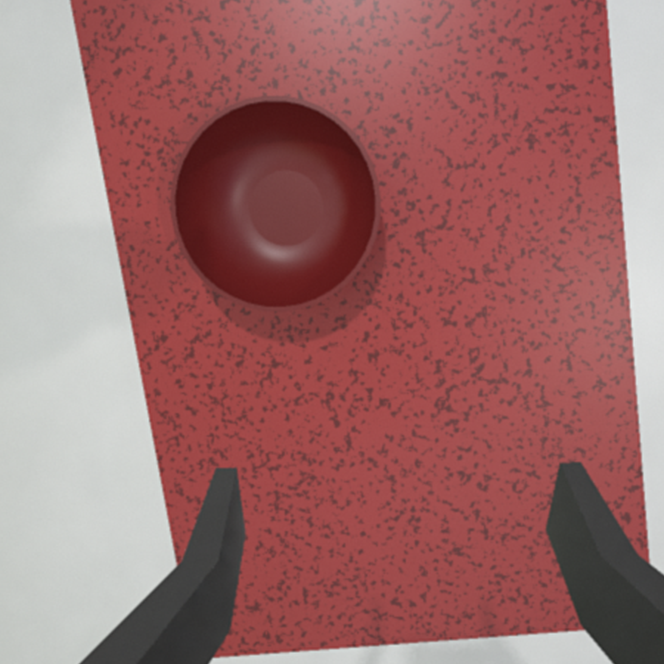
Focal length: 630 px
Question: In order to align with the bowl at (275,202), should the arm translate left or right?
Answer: Should be left.

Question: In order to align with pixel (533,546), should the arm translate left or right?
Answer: Should be right.

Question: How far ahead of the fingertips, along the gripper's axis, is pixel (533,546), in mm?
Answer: 223 millimeters along the approach axis.

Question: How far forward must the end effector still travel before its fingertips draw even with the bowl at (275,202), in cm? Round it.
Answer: It's 32 centimeters.

